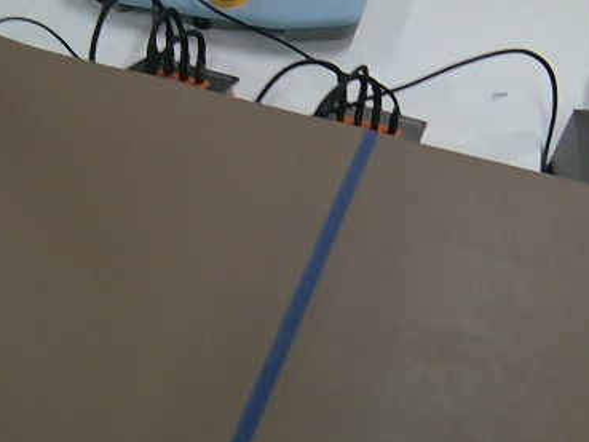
Query: Pick the nearer of point [351, 133] and point [166, 323]. Format: JSON
Result: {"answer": "point [166, 323]"}
Query: Estimate depth: point [514, 401]. Measure in centimeters. Format: JSON
Result: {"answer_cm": 39.9}
Query: Say whether point [165, 182] is located less than 77 cm from the camera that shot this. Format: JSON
Result: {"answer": true}
